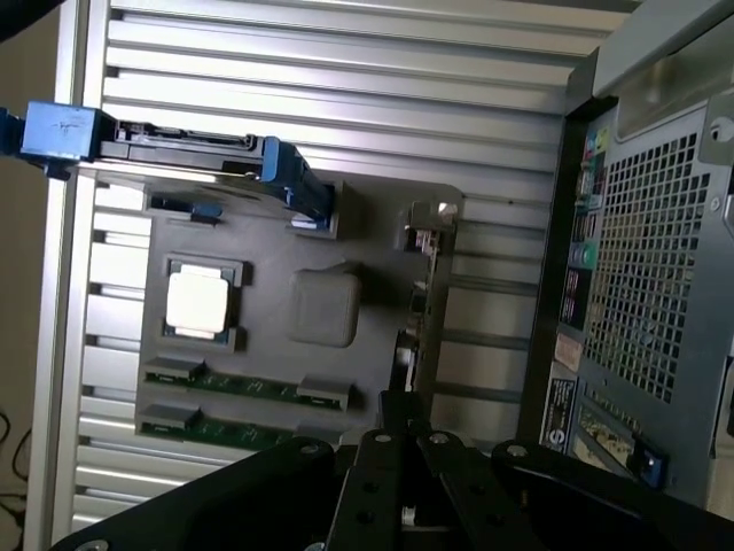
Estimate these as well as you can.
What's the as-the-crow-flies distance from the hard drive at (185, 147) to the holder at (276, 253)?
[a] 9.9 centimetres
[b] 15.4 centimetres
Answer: [b] 15.4 centimetres
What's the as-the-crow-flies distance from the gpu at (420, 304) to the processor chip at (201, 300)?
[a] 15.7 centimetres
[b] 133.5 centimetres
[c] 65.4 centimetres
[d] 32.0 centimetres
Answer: [a] 15.7 centimetres
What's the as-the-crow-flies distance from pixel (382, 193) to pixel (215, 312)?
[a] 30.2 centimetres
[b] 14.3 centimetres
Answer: [b] 14.3 centimetres
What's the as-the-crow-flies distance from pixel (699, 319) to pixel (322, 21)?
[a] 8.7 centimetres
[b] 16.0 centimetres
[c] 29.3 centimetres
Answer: [c] 29.3 centimetres
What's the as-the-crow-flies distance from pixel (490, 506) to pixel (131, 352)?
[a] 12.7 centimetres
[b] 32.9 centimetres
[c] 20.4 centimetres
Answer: [b] 32.9 centimetres
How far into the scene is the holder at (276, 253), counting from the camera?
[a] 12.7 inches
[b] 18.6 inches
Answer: [a] 12.7 inches
